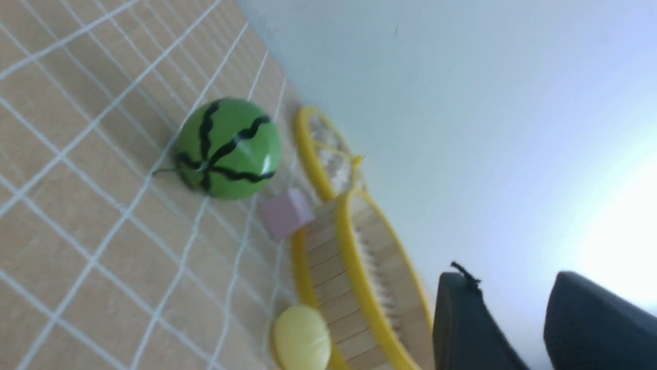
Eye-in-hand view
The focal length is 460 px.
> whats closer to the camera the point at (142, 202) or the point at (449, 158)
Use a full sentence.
Comparing the point at (142, 202) and the point at (449, 158), the smaller distance from the camera belongs to the point at (142, 202).
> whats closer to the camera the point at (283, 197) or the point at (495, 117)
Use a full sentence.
Comparing the point at (283, 197) and the point at (495, 117), the smaller distance from the camera belongs to the point at (283, 197).
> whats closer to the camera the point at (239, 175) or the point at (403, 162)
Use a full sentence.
Comparing the point at (239, 175) and the point at (403, 162), the smaller distance from the camera belongs to the point at (239, 175).
